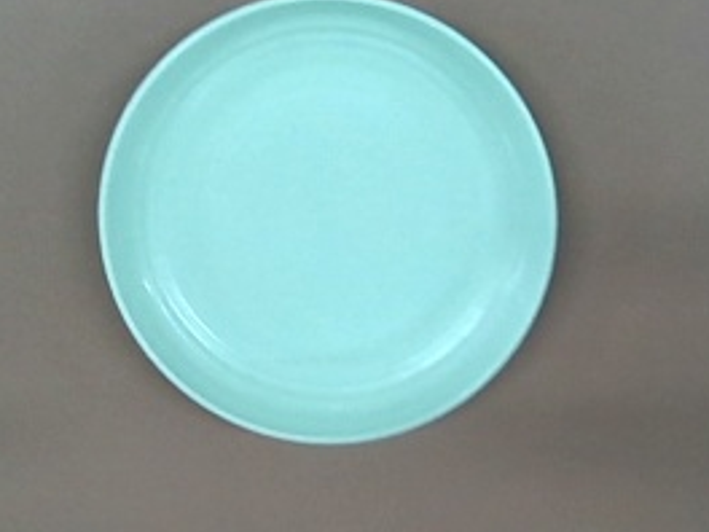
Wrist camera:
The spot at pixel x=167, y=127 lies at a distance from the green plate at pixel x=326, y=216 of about 3.1 inches.
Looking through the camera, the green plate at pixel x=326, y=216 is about 18.6 inches away.
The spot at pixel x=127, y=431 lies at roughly 19.9 inches from the camera.
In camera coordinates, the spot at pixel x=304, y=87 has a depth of 18.0 inches.
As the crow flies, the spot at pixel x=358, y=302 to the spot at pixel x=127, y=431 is 5.2 inches.
